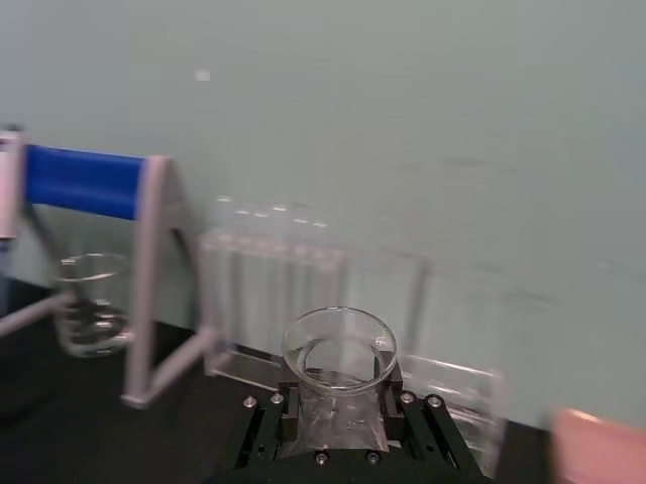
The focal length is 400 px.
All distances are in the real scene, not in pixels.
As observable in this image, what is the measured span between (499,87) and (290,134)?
216 mm

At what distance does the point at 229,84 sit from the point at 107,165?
16.4 centimetres

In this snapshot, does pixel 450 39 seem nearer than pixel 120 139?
Yes

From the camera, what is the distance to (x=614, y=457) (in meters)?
0.35

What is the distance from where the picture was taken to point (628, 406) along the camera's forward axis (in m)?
0.40

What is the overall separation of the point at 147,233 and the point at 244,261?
13.2 cm

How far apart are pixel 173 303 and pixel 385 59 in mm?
444

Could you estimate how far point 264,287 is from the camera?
51.8cm

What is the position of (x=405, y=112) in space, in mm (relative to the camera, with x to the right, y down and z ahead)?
(84, -129, 394)

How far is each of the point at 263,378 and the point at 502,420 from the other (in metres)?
0.28

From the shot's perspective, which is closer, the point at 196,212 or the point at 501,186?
the point at 501,186

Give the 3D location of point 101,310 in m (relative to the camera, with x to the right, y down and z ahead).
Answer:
(-0.286, 0.089, 0.516)

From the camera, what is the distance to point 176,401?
1.481 ft

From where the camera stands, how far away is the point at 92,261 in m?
0.56

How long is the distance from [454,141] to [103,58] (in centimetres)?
44.9

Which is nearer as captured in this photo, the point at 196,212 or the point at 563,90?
the point at 563,90

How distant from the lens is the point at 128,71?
0.50 metres

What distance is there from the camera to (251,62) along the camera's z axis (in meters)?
0.44

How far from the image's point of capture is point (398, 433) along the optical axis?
0.14 metres

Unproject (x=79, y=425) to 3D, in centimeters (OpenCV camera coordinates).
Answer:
(-25.2, 19.1, 41.1)

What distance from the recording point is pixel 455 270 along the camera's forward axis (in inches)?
16.66
